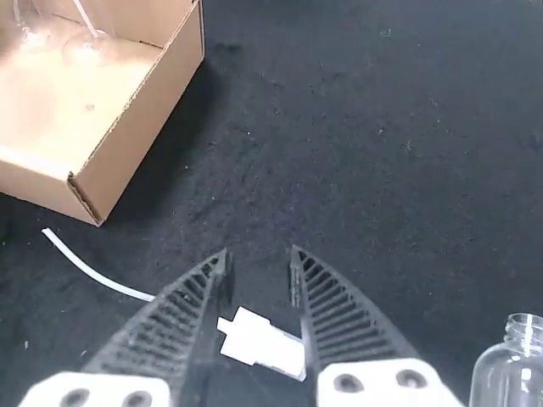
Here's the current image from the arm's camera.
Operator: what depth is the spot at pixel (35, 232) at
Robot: 213 mm
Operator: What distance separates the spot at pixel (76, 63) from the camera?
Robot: 289 mm
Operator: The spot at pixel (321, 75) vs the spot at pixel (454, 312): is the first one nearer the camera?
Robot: no
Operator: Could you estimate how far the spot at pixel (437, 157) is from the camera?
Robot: 253 mm
